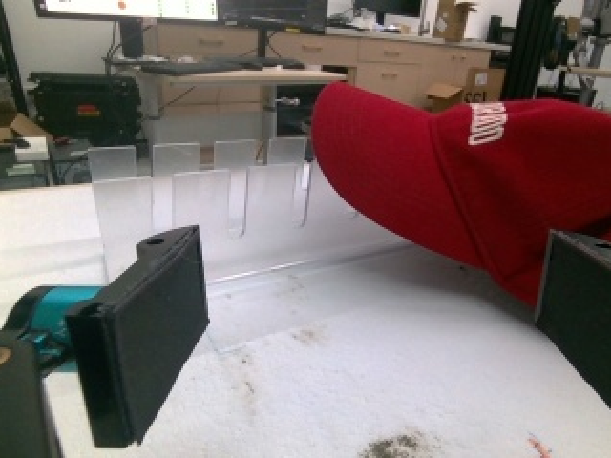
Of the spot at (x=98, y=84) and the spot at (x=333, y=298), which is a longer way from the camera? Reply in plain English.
The spot at (x=98, y=84) is further.
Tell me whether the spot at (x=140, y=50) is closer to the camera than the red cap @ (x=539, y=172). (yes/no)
No.
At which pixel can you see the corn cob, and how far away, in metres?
No corn cob in view, so I can't say.
